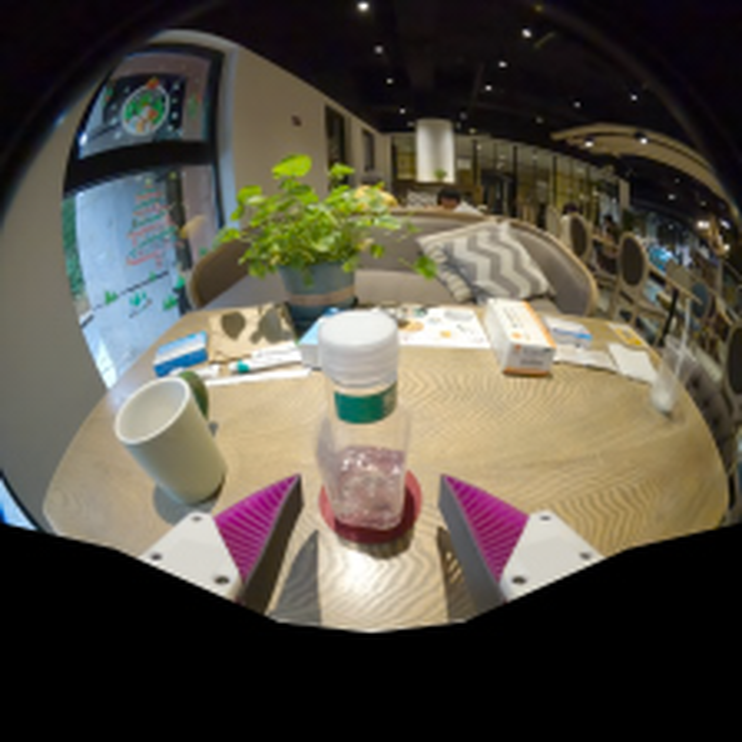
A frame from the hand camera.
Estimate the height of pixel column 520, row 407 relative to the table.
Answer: Its height is 0.000 m.
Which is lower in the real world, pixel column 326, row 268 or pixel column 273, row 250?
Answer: Pixel column 326, row 268 is lower.
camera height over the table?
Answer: It's 0.227 m up.
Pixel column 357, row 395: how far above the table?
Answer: It's 0.140 m up.
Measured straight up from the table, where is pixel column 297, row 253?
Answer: It's 0.136 m up.
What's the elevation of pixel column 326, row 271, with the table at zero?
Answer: It's 0.102 m up.
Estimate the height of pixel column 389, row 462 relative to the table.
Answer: Its height is 0.093 m.
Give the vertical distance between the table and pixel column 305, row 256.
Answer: It's 0.130 m up.
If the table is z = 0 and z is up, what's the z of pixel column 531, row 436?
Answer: It's 0.000 m up.
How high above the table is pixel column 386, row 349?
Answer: Its height is 0.159 m.
